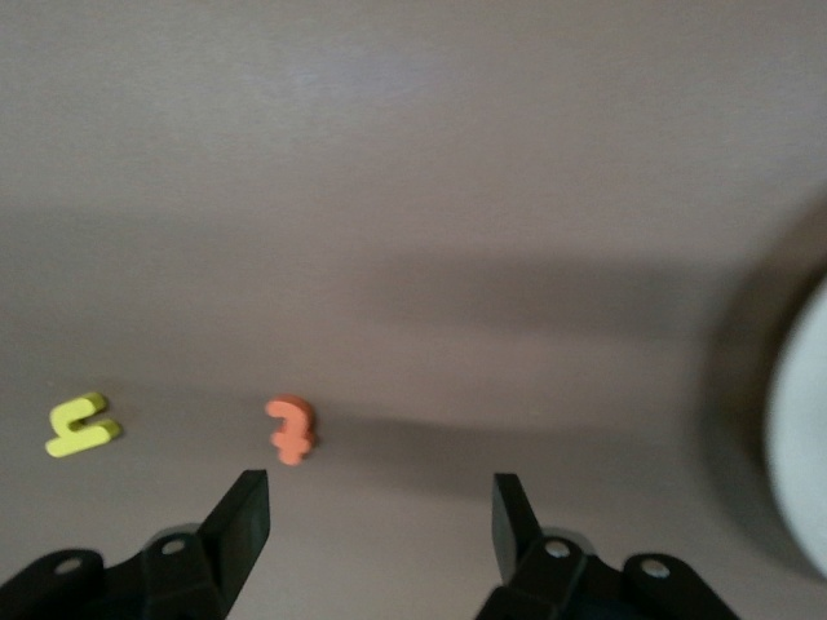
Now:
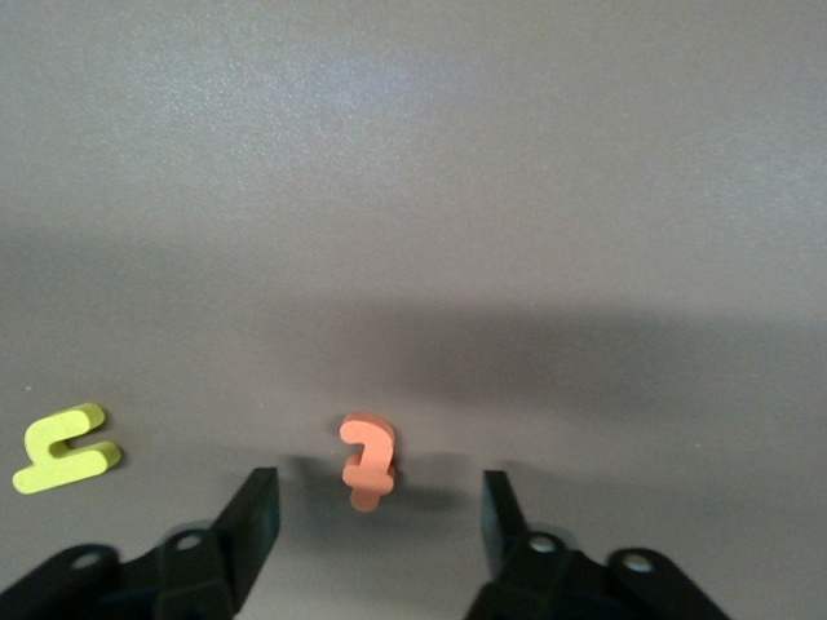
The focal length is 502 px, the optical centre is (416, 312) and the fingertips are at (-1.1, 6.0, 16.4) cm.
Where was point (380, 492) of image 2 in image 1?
[301, 451]
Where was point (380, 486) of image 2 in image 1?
[300, 446]
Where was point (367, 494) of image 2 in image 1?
[291, 452]
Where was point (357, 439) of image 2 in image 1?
[279, 414]
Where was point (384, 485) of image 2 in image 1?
[303, 445]
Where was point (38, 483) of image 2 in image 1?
[63, 449]
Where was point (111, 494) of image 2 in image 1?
[116, 456]
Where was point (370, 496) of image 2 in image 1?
[293, 454]
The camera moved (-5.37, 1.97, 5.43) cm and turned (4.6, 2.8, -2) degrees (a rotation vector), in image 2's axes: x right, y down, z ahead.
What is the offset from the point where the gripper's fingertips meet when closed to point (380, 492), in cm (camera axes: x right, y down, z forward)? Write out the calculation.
Match in image 1: (301, 451)
Lens distortion: small
Without the rotation = (301, 451) rotated by (-4.6, -2.8, 2) degrees = (266, 493)
Disparity in x = 266 - 380 = -114 px
Pixels from centre = 266 - 416 = -150 px
Depth = (focal length · move right - pixels from centre · move ahead) / disparity = (502 · (-5.37) - (-150) · 5.43) / (-114) = (-2695.74 - (-814.5)) / (-114) = -1881.24 / (-114) = 16.5 cm
Right of the camera = (x - centre x) · depth / focal length = (380 - 416) · 16.5 / 502 = -1.2 cm
Down from the camera = (y - centre y) · depth / focal length = (492 - 312) · 16.5 / 502 = 5.9 cm
From the fingertips = (right, down, depth) - fingertips = (-1.2, 5.9, 16.5) - (-1.1, 6.0, 16.4) = (-0.1, -0.1, 0.1) cm
Between the fingers? yes
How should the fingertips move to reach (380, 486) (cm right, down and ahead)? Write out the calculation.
Match in image 1: (300, 446)
Lens distortion: small
Without the rotation = (300, 446) rotated by (-4.6, -2.8, 2) degrees = (265, 488)
Disparity in x = 265 - 380 = -115 px
Pixels from centre = 265 - 416 = -151 px
Depth = (focal length · move right - pixels from centre · move ahead) / disparity = (502 · (-5.37) - (-151) · 5.43) / (-115) = (-2695.74 - (-819.93)) / (-115) = -1875.81 / (-115) = 16.3 cm
Right of the camera = (x - centre x) · depth / focal length = (380 - 416) · 16.3 / 502 = -1.2 cm
Down from the camera = (y - centre y) · depth / focal length = (486 - 312) · 16.3 / 502 = 5.6 cm
From the fingertips = (right, down, depth) - fingertips = (-1.2, 5.6, 16.3) - (-1.1, 6.0, 16.4) = (-0.1, -0.4, -0.1) cm
Between the fingers? yes
